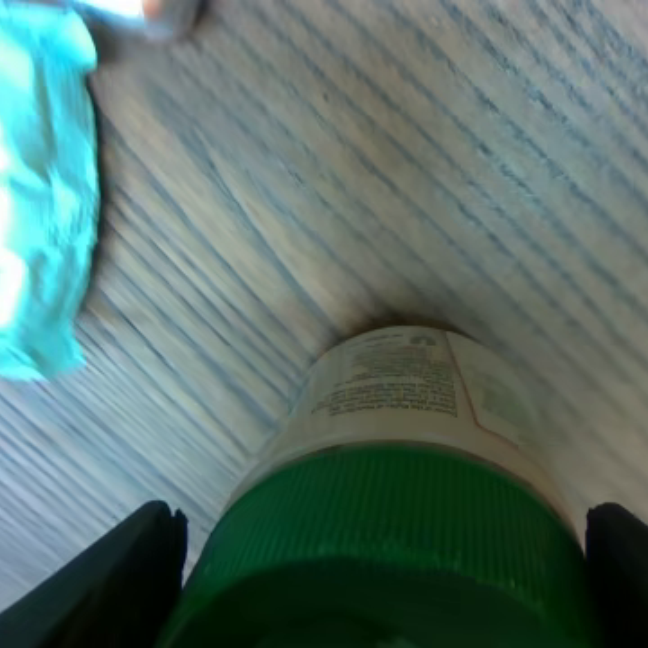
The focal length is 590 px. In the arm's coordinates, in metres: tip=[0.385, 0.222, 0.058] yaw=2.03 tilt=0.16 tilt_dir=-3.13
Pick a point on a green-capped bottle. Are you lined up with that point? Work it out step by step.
Green-capped bottle: at (387, 405)
Spot straight below the gripper: (383, 384)
Error right in the picture ≈ -0.001 m
Error up in the picture ≈ 0.020 m (measured parallel to the ground, though from here the point appears below the landing spot)
Picture right, in the arm's axes = (cos(yaw), sin(yaw)) = (cos(2.03), sin(2.03)) = (-0.443, 0.896)
Picture up, in the arm's axes = (-sin(yaw), cos(yaw)) = (-0.896, -0.443)
Move = error right × picture right + error up × picture up = -0.001 × (-0.443, 0.896) + 0.020 × (-0.896, -0.443) = (-0.017, -0.010) m
Target = tip + move = (0.385, 0.222) + (-0.017, -0.010) = (0.368, 0.212) m
Length of the move = √((-0.017)² + (-0.010)²) = 0.01972 m
Lined up (within 0.02 m)? 0.01972 < 0.02, so yes
